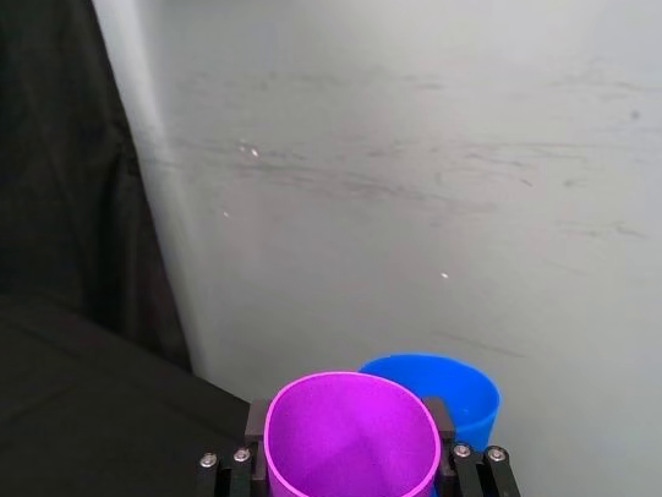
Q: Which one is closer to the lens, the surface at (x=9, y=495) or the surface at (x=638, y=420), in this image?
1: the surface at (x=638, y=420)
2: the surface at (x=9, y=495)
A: 2
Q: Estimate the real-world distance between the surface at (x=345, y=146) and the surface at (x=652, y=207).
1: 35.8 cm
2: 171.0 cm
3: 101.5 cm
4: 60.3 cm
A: 1
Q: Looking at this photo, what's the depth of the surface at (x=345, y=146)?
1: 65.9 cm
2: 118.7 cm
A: 1
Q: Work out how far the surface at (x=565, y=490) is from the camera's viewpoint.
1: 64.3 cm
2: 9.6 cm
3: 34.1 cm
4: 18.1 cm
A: 1
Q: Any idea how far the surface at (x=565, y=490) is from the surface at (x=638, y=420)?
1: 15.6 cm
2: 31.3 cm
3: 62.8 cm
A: 1
